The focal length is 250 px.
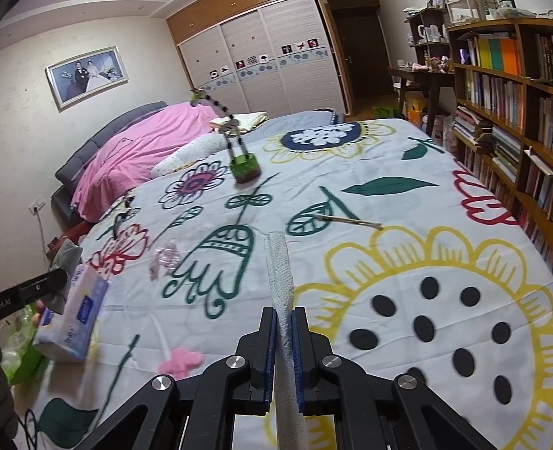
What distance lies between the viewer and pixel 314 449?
9.3 cm

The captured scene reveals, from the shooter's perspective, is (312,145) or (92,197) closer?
(312,145)

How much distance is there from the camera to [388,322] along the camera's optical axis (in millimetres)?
143

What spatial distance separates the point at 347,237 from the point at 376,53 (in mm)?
5269

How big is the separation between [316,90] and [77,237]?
11.136 feet

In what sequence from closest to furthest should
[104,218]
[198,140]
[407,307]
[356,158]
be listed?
[407,307]
[356,158]
[104,218]
[198,140]

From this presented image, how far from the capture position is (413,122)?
7.067 feet

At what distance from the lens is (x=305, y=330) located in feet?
0.31

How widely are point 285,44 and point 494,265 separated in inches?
148.69

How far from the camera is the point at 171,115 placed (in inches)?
83.75

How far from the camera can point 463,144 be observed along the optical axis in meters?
1.24

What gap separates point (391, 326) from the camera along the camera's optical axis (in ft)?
0.46

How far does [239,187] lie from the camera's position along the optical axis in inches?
14.25

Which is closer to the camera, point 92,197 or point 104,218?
point 104,218

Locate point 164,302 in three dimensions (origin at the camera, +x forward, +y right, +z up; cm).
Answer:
(22.2, -11.5, -7.6)

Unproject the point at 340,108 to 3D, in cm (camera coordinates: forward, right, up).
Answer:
(323.7, 90.7, 173.0)

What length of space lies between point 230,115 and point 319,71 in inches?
134.42

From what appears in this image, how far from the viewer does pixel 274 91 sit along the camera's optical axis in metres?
3.34

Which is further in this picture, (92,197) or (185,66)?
(185,66)

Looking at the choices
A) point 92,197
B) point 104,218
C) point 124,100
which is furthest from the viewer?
point 124,100

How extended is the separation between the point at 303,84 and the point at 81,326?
147.00 inches

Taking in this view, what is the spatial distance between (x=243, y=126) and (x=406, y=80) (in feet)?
5.97

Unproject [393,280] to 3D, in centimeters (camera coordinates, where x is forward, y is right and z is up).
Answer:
(16.8, 8.9, -4.1)
